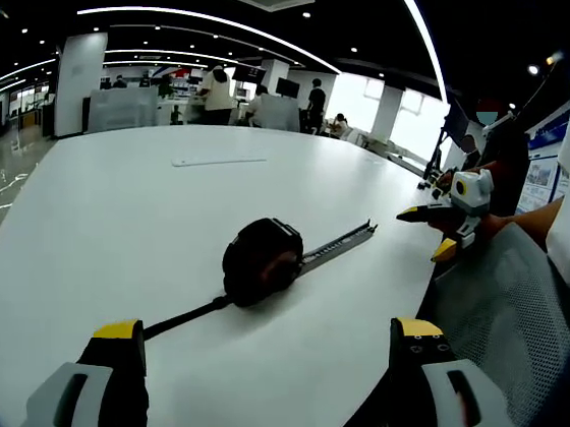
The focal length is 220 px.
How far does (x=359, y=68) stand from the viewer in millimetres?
4802

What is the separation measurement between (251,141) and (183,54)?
6.729 m

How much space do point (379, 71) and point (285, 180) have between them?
19.792 feet

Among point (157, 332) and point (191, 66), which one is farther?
point (191, 66)

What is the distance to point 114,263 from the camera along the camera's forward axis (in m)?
0.198

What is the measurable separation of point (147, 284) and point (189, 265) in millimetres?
59

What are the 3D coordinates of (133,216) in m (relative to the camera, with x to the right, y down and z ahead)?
(-0.237, 0.003, 0.282)

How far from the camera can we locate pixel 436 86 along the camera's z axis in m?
3.644

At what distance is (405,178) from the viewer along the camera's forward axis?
1.056 meters

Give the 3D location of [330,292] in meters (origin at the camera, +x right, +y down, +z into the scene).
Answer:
(0.058, 0.100, 0.258)

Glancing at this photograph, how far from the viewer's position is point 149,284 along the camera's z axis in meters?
0.196

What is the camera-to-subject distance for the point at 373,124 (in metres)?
5.229

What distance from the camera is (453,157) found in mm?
3561

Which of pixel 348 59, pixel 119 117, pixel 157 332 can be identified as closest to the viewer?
pixel 157 332

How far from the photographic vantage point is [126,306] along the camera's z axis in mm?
163

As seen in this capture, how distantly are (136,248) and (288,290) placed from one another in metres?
0.202

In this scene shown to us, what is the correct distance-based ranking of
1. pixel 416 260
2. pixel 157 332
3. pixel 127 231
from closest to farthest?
pixel 157 332 → pixel 127 231 → pixel 416 260

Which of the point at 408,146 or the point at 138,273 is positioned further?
the point at 408,146

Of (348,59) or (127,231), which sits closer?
(127,231)

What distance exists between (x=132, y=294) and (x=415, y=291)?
1.286 ft

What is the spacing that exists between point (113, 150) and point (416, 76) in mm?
5789

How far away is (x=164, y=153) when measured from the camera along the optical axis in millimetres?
539

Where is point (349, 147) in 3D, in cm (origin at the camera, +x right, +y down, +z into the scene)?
(44.3, -44.8, 139.1)
